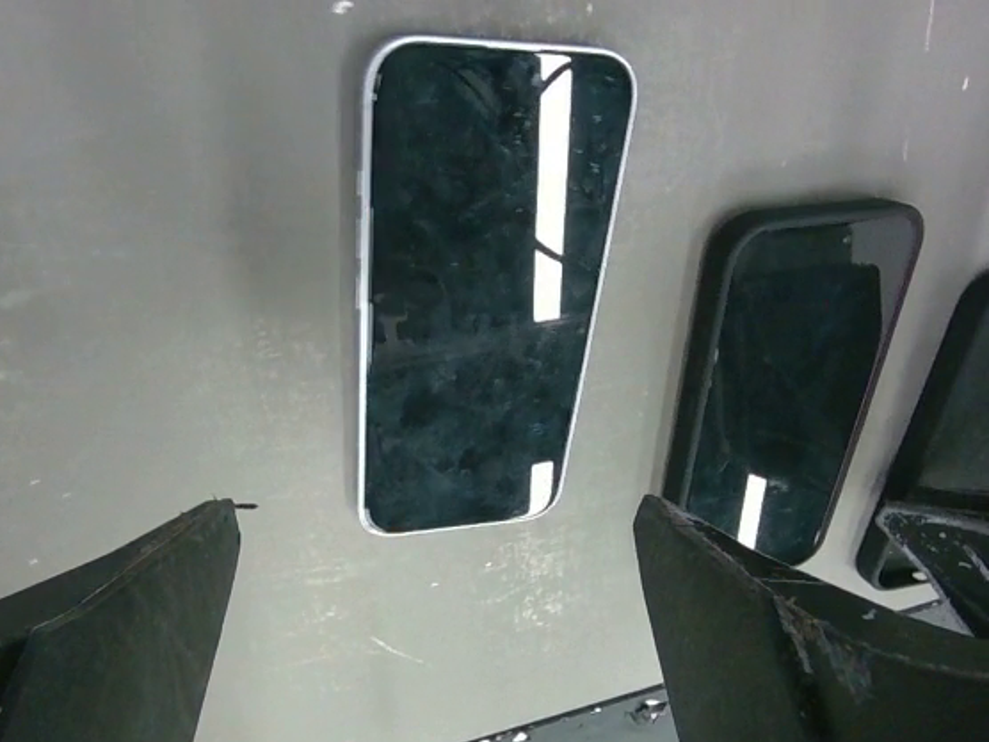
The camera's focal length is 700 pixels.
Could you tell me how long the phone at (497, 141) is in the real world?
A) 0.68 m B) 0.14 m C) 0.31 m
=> B
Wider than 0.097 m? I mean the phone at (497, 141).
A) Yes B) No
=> B
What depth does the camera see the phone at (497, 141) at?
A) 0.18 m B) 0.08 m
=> A
